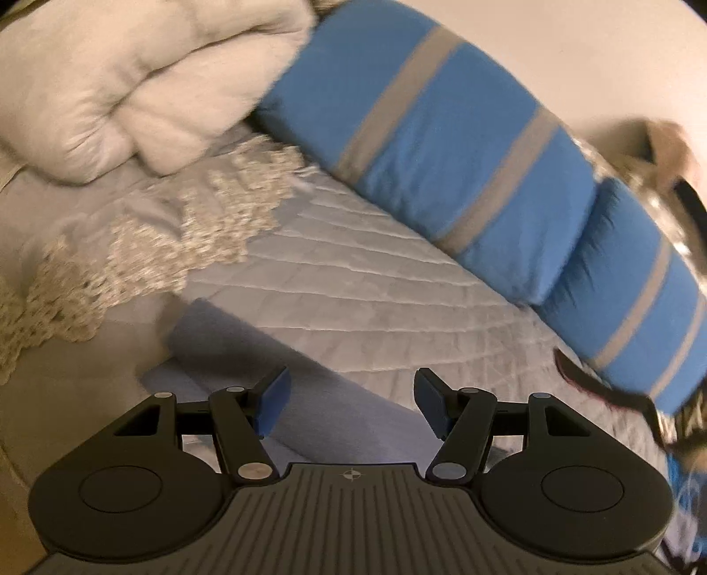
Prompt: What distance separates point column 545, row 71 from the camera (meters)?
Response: 0.575 m, roughly.

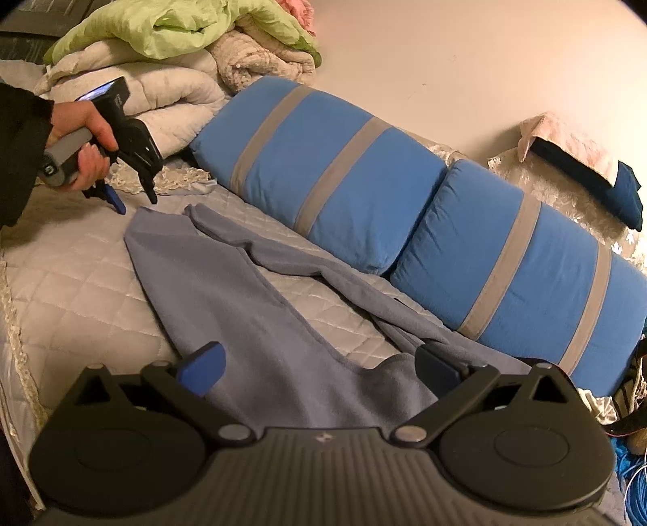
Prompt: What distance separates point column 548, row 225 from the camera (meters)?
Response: 0.468 m, roughly.

